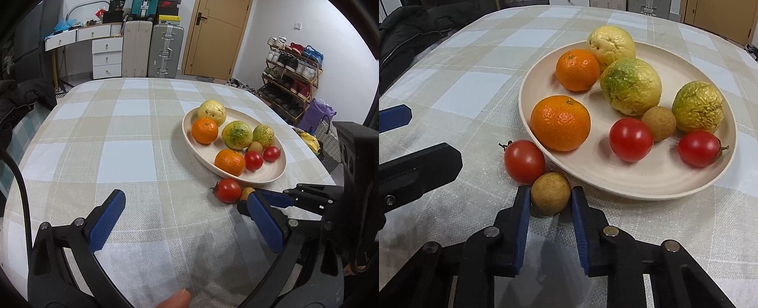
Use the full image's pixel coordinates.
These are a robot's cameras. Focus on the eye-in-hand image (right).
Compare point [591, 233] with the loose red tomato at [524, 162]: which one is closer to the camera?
Point [591, 233]
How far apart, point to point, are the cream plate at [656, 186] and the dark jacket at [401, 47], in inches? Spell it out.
Thirty inches
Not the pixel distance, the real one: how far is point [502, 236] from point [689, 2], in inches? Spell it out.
Ninety-one inches
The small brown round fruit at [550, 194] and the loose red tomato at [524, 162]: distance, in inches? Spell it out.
One inch
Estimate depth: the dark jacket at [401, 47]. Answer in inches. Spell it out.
Seventeen inches
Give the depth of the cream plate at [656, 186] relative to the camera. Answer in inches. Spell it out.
Five inches
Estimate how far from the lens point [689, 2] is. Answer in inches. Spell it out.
Fifty-one inches
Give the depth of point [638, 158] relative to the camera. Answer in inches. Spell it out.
Five inches
